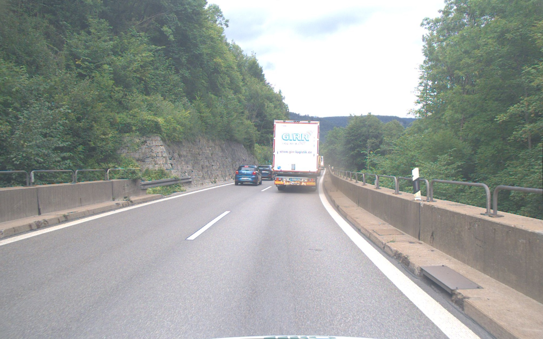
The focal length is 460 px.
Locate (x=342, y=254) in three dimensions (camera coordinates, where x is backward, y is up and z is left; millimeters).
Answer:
(-8343, -1523, -1216)

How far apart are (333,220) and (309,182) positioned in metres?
11.6

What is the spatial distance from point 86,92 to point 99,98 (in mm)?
3709

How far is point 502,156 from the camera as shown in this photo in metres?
27.7

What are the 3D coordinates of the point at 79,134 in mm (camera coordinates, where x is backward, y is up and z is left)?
(-21832, 1468, 9398)

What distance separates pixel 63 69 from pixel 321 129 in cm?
1396

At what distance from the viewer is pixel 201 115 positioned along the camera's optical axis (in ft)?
122

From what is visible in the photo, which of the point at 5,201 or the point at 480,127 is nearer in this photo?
the point at 5,201

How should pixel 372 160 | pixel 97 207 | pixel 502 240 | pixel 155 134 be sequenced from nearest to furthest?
pixel 502 240
pixel 97 207
pixel 155 134
pixel 372 160

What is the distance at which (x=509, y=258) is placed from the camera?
5.43m

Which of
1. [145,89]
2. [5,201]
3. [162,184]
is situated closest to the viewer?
[5,201]

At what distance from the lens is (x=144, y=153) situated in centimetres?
2570

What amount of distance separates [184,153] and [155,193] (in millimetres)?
8012

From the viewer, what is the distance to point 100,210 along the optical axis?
543 inches

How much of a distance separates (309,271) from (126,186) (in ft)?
42.2

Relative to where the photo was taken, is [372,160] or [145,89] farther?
[372,160]

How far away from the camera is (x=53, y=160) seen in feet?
52.4

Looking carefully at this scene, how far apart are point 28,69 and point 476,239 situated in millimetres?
22597

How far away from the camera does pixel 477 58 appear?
23801 millimetres

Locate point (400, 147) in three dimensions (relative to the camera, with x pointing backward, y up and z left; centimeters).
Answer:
(-4424, 180, -1204)

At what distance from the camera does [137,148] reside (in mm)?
24102

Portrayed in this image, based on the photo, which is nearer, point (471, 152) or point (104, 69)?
point (104, 69)

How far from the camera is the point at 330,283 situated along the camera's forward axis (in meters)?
6.16
